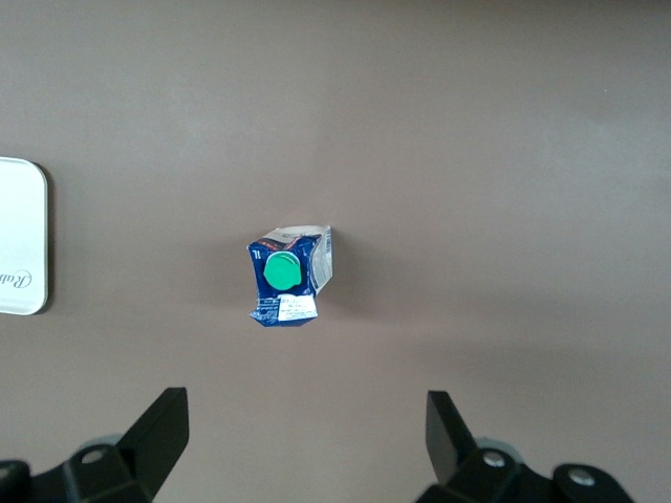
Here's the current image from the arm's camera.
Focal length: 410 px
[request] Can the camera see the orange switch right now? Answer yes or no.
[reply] no
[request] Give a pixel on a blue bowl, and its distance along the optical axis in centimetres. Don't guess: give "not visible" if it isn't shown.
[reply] not visible
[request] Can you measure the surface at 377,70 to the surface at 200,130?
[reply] about 24.4 centimeters
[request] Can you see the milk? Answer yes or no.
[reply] yes
